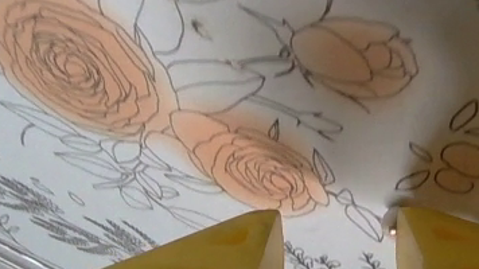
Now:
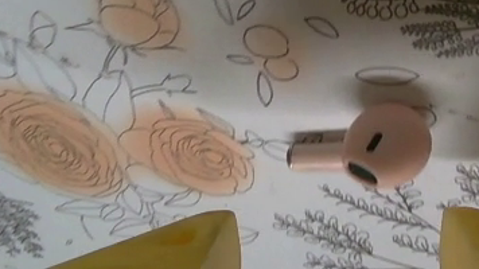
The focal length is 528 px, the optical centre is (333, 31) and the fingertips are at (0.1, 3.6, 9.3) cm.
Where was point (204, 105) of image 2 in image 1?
[326, 151]
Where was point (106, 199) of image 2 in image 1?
[89, 134]
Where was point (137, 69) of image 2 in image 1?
[286, 88]
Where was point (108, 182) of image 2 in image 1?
[111, 126]
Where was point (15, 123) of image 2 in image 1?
[38, 19]
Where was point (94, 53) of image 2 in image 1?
[248, 45]
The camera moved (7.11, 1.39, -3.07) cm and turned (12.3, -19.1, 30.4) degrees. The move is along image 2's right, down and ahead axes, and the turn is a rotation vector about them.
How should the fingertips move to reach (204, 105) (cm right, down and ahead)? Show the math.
Same point in image 1: (326, 151)
Lens distortion: small
With the camera's turn undone = (326, 151) rotated by (-12.3, 19.1, -30.4) degrees = (613, 222)
Parallax in x = 613 - 204 = 409 px
Pixels from centre = 613 - 333 = 280 px
Depth = (focal length · move right - pixels from centre · move ahead) / parallax = (528 · 7.11 - 280 · (-3.07)) / 409 = (3754.08 - (-859.6)) / 409 = 4613.68 / 409 = 11.3 cm
Right of the camera = (x - centre x) · depth / focal length = (204 - 333) · 11.3 / 528 = -2.8 cm
Down from the camera = (y - centre y) · depth / focal length = (105 - 31) · 11.3 / 528 = 1.6 cm
From the fingertips = (right, down, depth) - fingertips = (-2.8, 1.6, 11.3) - (0.1, 3.6, 9.3) = (-2.9, -2.0, 2.0) cm
Between the fingers? no
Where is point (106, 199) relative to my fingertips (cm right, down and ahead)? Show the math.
Same point in image 1: (89, 134)
Lens distortion: small
With the camera's turn undone = (89, 134) rotated by (-12.3, 19.1, -30.4) degrees = (375, 310)
Parallax in x = 375 - 106 = 269 px
Pixels from centre = 375 - 333 = 42 px
Depth = (focal length · move right - pixels from centre · move ahead) / parallax = (528 · 7.11 - 42 · (-3.07)) / 269 = (3754.08 - (-128.94)) / 269 = 3883.02 / 269 = 14.4 cm
Right of the camera = (x - centre x) · depth / focal length = (106 - 333) · 14.4 / 528 = -6.2 cm
Down from the camera = (y - centre y) · depth / focal length = (199 - 31) · 14.4 / 528 = 4.6 cm
From the fingertips = (right, down, depth) - fingertips = (-6.2, 4.6, 14.4) - (0.1, 3.6, 9.3) = (-6.3, 1.0, 5.1) cm
Between the fingers? no
